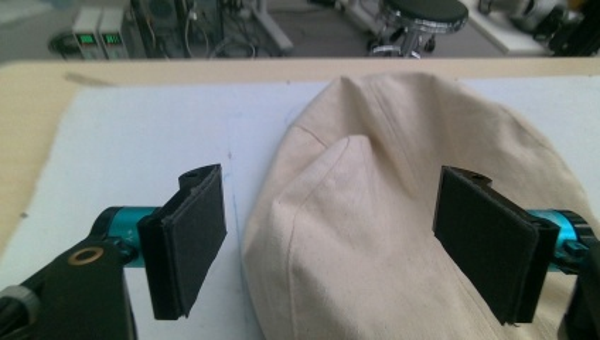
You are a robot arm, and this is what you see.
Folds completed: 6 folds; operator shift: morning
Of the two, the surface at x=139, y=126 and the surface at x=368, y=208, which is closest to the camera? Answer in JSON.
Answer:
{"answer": "surface at x=368, y=208"}
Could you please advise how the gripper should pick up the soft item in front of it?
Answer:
Pinch a raised fold gently.
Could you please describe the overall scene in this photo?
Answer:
A piece of beige fabric lies crumpled on a white surface on a pale wooden table, between two black gripper pads. In the background there is a round black stool and some electronic equipment with green displays.
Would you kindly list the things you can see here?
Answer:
I can see beige fabric, a table with a white covering, black gripper pads, a round stool, cables and electronic boxes with green displays.
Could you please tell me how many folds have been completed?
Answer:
6 folds have been completed.
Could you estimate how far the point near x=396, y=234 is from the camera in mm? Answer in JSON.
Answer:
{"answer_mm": 216}
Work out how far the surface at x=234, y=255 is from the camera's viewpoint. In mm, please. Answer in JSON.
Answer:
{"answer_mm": 191}
